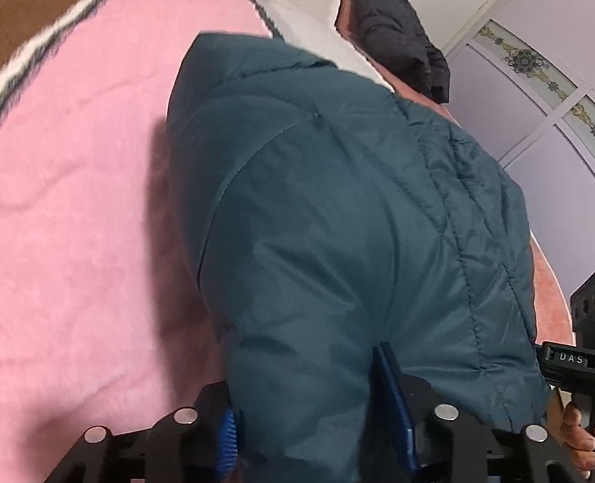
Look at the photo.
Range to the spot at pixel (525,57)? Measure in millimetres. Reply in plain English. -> The distance from the camera to the spot at pixel (525,57) is 1095 millimetres.
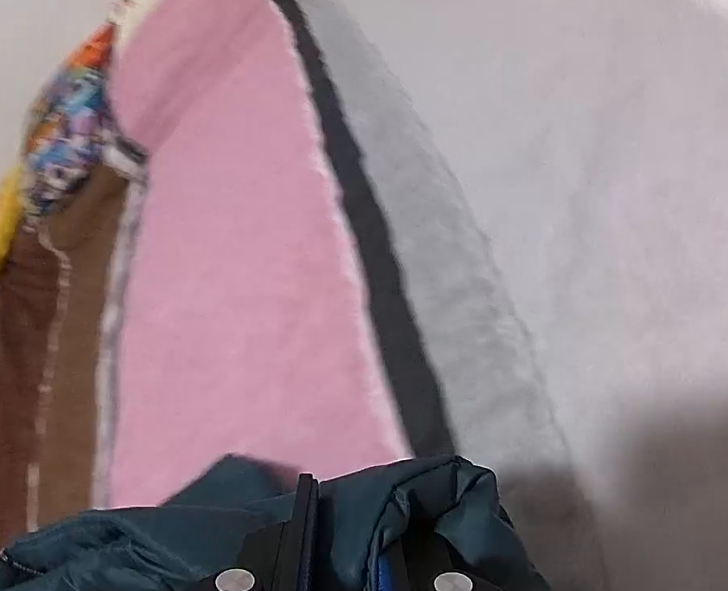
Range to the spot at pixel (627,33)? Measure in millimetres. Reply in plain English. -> The distance from the camera to the spot at pixel (627,33) is 253 millimetres.
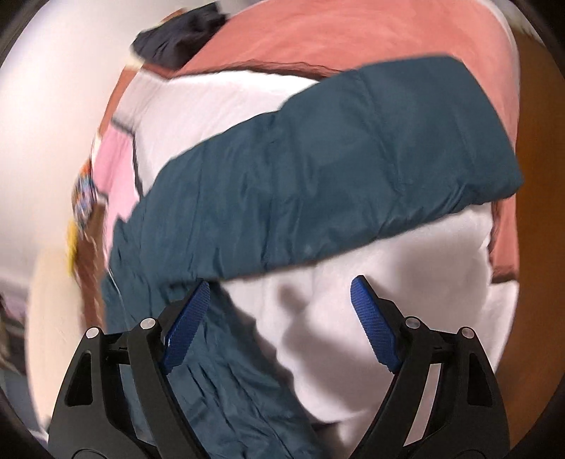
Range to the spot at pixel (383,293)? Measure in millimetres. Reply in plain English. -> The distance from the camera to the spot at pixel (383,293) is 113 millimetres.
